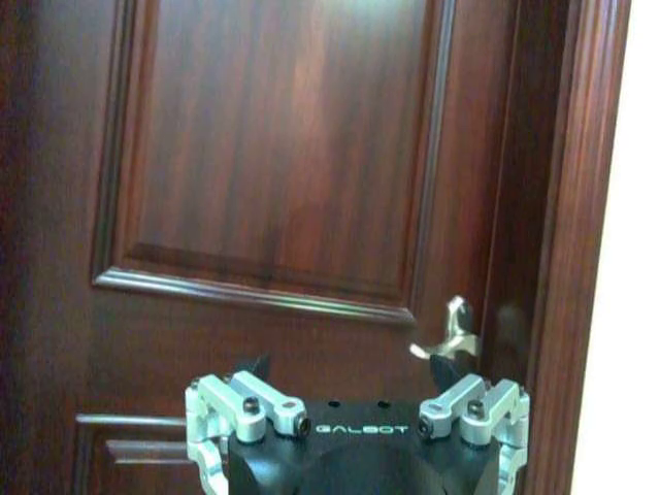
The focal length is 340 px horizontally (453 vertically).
real distance the spot at pixel (268, 239) to the spot at pixel (581, 29) = 466 mm
the spot at pixel (430, 30) distance from lens = 502 mm
distance camera to the spot at pixel (211, 356) = 441 mm
deeper of the spot at pixel (136, 87) and the spot at pixel (632, 42) = the spot at pixel (632, 42)
viewer distance to the spot at pixel (378, 116) = 488 mm
the spot at pixel (268, 239) observed depth = 456 mm
